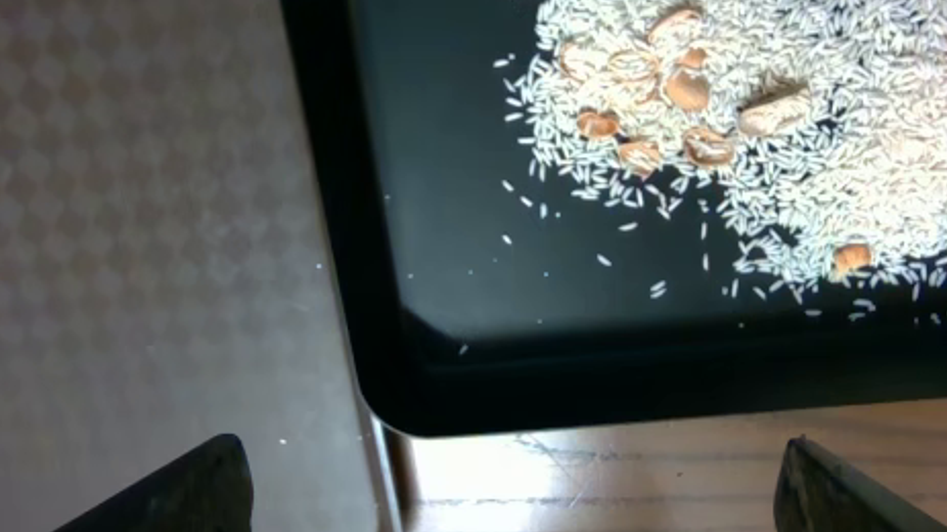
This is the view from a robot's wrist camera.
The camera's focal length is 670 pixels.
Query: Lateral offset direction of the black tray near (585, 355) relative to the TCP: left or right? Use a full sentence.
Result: In this image, the black tray near (585, 355) sits on the gripper's right.
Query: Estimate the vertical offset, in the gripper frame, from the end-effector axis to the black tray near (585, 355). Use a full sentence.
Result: The up/down move of the end effector in its own frame that lines it up with the black tray near (585, 355) is 3.2 in down.
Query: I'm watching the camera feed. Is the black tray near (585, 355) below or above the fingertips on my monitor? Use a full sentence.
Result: The black tray near (585, 355) appears above the fingertips in the image.
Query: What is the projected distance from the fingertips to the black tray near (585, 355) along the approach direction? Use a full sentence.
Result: The forward offset of the black tray near (585, 355) from the gripper's fingertips along the gripper's axis is 6.4 in.
